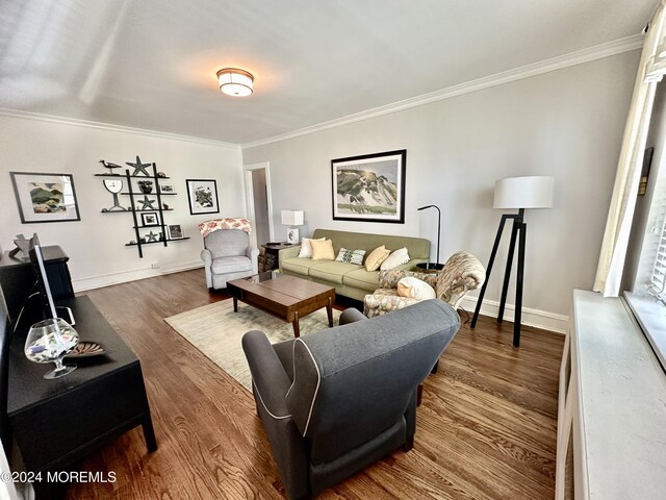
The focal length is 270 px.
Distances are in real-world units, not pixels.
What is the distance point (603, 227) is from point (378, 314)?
2.11 meters

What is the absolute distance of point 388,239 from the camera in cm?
361

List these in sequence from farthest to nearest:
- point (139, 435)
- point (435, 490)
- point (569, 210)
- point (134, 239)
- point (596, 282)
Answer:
point (134, 239), point (569, 210), point (596, 282), point (139, 435), point (435, 490)

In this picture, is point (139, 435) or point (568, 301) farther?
point (568, 301)

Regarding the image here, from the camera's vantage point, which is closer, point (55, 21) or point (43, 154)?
point (55, 21)

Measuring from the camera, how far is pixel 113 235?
436cm

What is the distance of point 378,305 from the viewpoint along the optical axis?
2.21m

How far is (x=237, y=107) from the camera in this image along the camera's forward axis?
11.1ft

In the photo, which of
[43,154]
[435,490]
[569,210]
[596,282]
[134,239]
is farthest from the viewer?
[134,239]

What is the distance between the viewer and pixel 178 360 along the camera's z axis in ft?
7.61

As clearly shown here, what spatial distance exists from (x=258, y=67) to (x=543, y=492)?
134 inches

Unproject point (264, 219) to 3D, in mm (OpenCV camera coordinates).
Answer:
(-1736, -782, 6773)

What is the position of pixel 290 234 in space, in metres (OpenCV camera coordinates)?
(-0.76, -0.27, 4.80)

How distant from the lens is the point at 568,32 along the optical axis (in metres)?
1.97

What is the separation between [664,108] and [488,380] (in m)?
2.19

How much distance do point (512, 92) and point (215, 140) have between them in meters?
4.89

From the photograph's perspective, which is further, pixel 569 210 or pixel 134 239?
pixel 134 239

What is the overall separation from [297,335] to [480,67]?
3.03 metres

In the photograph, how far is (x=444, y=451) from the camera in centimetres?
146

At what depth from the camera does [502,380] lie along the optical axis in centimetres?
198

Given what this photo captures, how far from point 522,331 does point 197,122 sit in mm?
4978

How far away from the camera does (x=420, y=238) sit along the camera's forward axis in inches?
135

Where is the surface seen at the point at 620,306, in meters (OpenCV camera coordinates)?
(1.85, 0.36, 1.71)
